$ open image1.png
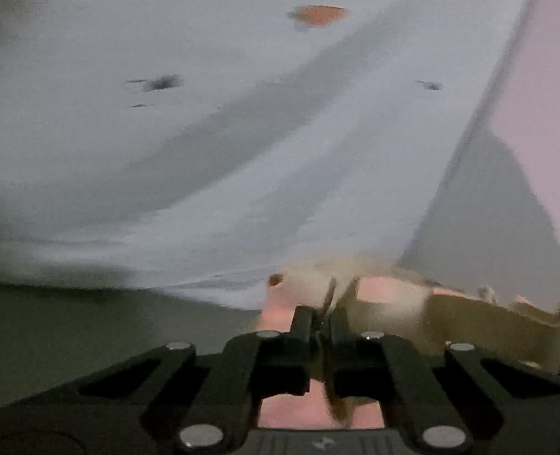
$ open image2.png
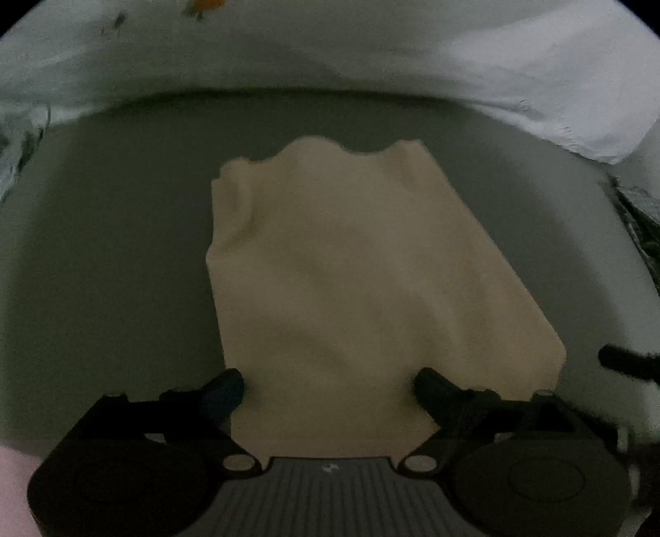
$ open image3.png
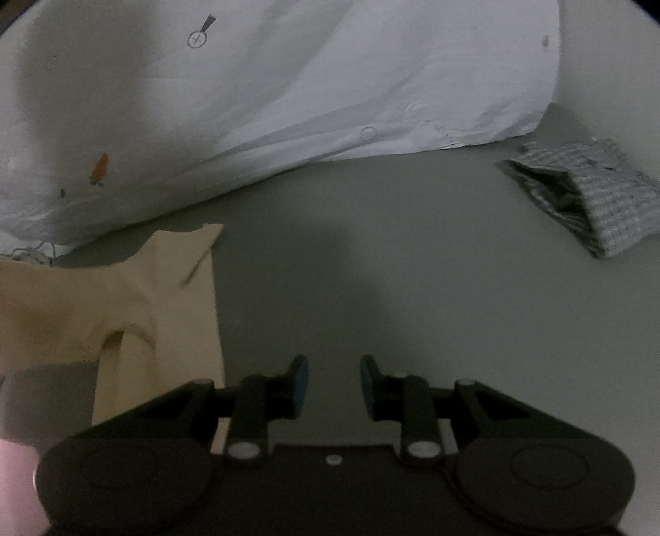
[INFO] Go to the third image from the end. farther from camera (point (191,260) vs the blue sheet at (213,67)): point (191,260)
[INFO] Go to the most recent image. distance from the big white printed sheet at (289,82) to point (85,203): 0.453 meters
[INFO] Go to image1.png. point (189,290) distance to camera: 0.583 meters
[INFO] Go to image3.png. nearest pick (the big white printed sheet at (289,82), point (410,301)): point (410,301)
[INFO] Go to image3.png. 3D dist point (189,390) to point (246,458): 0.040 meters
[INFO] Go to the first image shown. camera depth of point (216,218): 0.537 meters
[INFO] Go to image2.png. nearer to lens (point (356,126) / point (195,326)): point (195,326)
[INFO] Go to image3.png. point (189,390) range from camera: 0.082 meters
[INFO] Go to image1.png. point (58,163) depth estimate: 0.382 meters
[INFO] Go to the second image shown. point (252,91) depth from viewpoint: 0.325 meters
